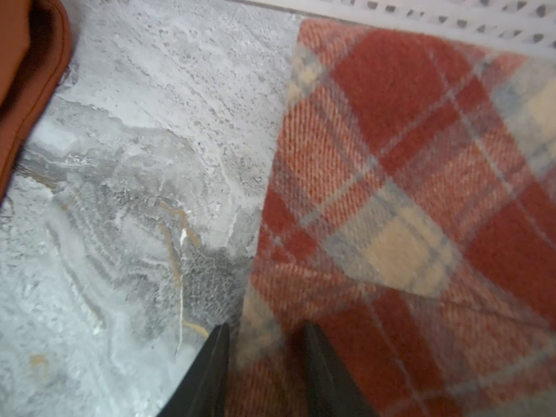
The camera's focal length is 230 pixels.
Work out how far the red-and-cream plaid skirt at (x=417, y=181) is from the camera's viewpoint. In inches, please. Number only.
4.2

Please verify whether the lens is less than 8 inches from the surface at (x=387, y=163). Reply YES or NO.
YES.

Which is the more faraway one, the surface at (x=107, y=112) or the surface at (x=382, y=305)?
surface at (x=107, y=112)

